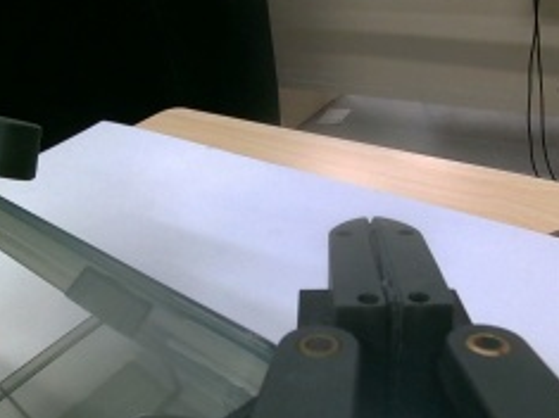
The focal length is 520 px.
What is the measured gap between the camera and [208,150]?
53.8cm

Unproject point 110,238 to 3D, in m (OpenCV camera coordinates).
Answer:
(-0.136, 0.025, 0.433)

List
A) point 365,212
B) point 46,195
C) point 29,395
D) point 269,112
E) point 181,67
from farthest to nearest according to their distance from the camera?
1. point 269,112
2. point 181,67
3. point 46,195
4. point 365,212
5. point 29,395

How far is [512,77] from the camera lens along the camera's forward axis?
1.376 metres

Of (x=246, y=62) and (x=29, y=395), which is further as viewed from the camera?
(x=246, y=62)

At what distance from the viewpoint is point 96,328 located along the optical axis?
0.294 m

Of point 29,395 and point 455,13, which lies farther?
point 455,13

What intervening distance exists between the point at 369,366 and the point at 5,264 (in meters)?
0.423

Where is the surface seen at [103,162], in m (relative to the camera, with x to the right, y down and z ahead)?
(-0.183, -0.048, 0.562)

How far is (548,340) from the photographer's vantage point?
0.267 m

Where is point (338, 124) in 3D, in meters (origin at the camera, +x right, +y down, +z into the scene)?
(0.206, -0.287, 1.766)

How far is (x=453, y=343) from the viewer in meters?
0.065

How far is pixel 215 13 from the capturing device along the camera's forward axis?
4.129 feet

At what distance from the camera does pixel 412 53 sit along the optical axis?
1.503 m

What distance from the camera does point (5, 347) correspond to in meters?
0.346

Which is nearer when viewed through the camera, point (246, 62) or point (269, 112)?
point (246, 62)

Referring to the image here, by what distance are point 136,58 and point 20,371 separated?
0.958 meters

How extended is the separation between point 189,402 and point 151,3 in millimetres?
1029

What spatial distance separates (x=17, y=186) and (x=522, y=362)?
572 mm

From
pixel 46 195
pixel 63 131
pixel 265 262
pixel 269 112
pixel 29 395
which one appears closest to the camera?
pixel 29 395

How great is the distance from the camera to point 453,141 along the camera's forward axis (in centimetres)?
158.3

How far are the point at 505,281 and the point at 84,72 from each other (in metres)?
0.950

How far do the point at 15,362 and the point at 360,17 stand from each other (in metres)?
1.430
